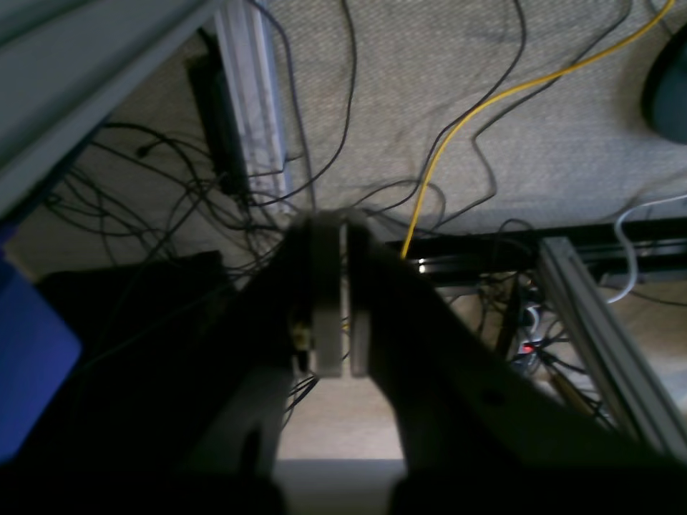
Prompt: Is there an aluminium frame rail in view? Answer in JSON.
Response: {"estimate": true}

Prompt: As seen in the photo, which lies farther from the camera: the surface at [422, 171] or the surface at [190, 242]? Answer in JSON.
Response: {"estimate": "surface at [190, 242]"}

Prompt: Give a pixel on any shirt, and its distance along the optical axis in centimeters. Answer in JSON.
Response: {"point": null, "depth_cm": null}

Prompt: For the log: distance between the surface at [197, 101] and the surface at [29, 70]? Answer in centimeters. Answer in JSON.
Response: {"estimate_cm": 49.9}

